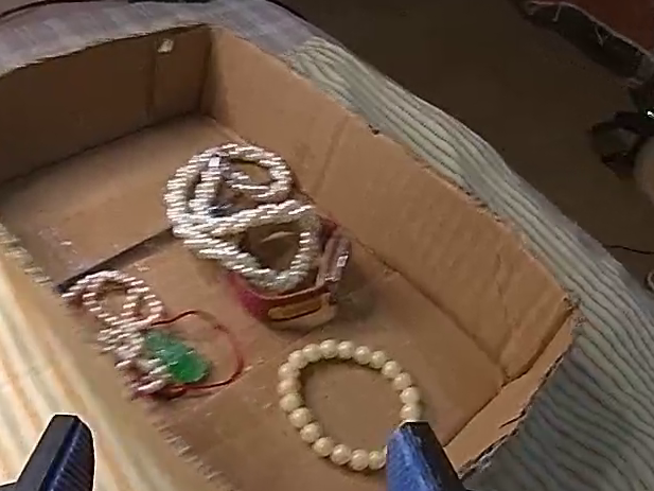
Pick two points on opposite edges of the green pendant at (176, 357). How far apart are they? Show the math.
Real size: about 3.0 cm
Edges: (150, 331), (201, 382)
Size in the image = sqrt((201 - 150)^2 + (382 - 331)^2) = 72 px
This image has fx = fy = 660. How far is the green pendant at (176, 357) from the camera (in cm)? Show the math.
Depth = focal length * real size / size in the image = 660 * 3.0 / 72 = 27.5 cm
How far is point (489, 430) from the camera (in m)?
0.228
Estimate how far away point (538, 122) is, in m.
1.142
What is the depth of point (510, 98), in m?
1.185
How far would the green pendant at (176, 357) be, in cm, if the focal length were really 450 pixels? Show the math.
Depth = focal length * real size / size in the image = 450 * 3.0 / 72 = 18.8 cm
